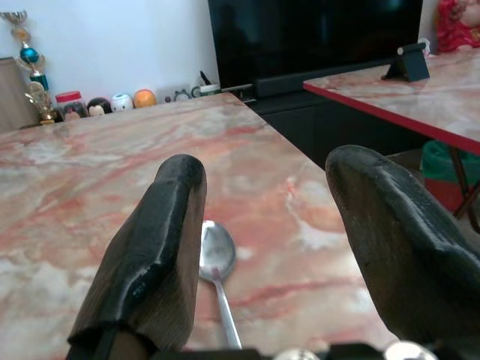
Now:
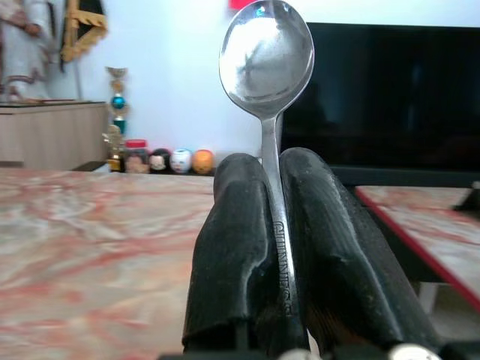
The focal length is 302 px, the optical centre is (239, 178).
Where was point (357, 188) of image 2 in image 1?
[305, 82]
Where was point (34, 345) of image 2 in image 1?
[105, 227]
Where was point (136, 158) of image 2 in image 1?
[73, 113]
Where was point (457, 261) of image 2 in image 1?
[396, 106]
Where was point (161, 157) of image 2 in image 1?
[101, 107]
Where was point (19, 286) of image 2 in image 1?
[54, 206]
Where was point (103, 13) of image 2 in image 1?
out of view
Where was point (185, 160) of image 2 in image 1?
[126, 104]
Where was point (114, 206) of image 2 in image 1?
[92, 142]
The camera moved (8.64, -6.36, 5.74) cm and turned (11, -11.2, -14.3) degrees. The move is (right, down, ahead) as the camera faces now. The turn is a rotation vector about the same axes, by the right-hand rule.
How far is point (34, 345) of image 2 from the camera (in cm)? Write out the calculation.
In image 1: (105, 227)
Lens distortion: small
Without the rotation = (105, 227) rotated by (-11, 11.2, 14.3) degrees = (152, 256)
Disparity in x = 152 − 34 = 118 px
Pixels from centre = 152 − 239 = -87 px
Depth = (focal length × move right − pixels from centre × move ahead) / disparity = (302 × 8.64 − (-87) × 5.74) / 118 = (2609.28 − (-499.38)) / 118 = 3108.66 / 118 = 26.3 cm
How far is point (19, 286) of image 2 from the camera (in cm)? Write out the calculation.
In image 1: (54, 206)
Lens distortion: small
Without the rotation = (54, 206) rotated by (-11, 11.2, 14.3) degrees = (116, 223)
Disparity in x = 116 − 19 = 97 px
Pixels from centre = 116 − 239 = -123 px
Depth = (focal length × move right − pixels from centre × move ahead) / disparity = (302 × 8.64 − (-123) × 5.74) / 97 = (2609.28 − (-706.02)) / 97 = 3315.3 / 97 = 34.2 cm
